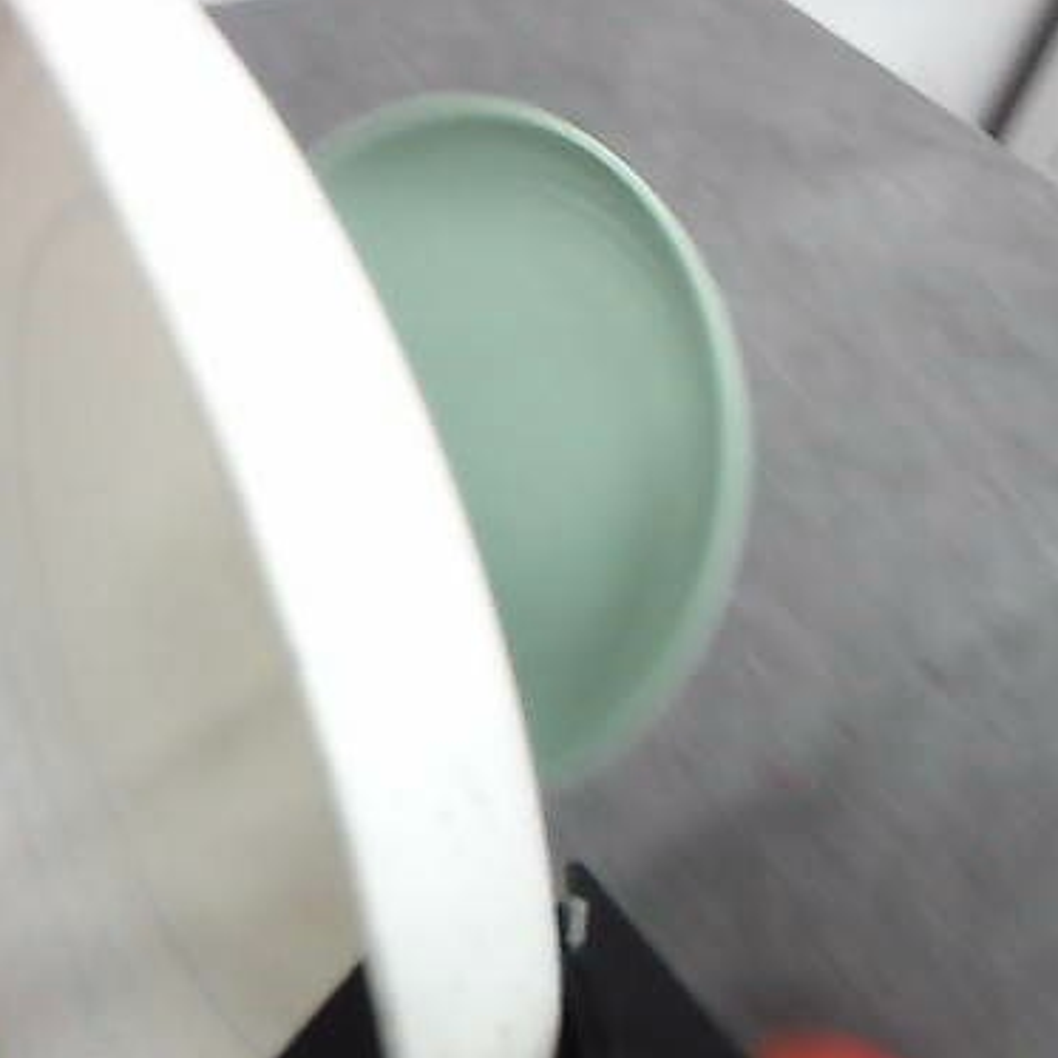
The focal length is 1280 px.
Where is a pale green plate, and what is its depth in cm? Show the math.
Position in the image: (557, 307)
Opposite edges: (468, 99), (682, 676)
Apparent size = √((682 - 468)² + (676 - 99)²) = 615 px
Actual size ≈ 17.1 cm
Distance from the camera = focal length · actual size / apparent size = 1280 · 17.1 / 615 = 35.6 cm
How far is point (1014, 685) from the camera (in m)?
0.508
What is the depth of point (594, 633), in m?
0.366
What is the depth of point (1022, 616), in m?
0.533
